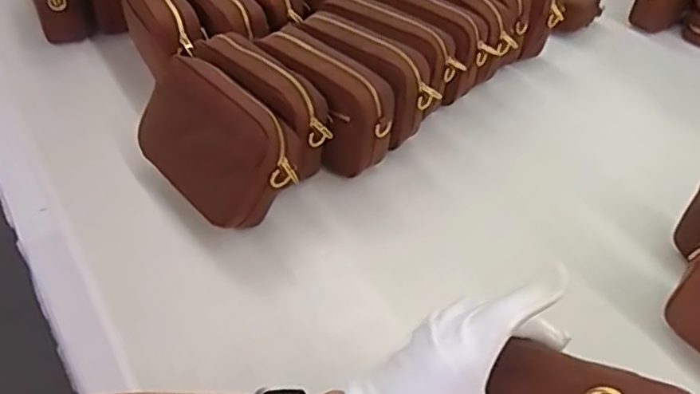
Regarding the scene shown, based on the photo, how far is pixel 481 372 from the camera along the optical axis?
0.337 meters

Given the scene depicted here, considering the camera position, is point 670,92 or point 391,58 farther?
point 670,92

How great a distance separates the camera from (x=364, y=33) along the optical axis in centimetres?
74.2

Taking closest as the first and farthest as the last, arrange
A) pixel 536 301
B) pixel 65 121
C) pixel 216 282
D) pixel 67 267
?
pixel 536 301
pixel 67 267
pixel 216 282
pixel 65 121

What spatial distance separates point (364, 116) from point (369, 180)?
99mm

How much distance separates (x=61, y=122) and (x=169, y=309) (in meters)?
0.290

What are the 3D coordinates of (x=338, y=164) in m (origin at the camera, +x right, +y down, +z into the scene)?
(-0.014, -0.038, 0.699)

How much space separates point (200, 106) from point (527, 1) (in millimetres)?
515

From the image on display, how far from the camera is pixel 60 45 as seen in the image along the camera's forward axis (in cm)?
87.7

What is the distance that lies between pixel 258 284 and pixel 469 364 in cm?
38.6

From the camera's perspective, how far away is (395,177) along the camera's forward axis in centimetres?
72.3

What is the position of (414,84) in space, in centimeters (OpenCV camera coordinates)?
(7.4, -12.9, 68.7)

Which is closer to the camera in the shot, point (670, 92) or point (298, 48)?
point (298, 48)

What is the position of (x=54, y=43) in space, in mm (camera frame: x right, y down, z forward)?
(-432, -225, 873)

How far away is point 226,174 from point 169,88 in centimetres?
12.0

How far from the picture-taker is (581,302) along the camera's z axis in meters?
0.636

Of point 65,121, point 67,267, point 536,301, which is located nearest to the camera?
point 536,301

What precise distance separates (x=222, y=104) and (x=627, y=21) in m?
0.800

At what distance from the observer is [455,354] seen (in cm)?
33.9

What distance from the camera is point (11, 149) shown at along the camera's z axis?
0.726 metres

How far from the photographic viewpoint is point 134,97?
2.834ft

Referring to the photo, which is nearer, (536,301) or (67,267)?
(536,301)

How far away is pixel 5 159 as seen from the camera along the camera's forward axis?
71.2cm
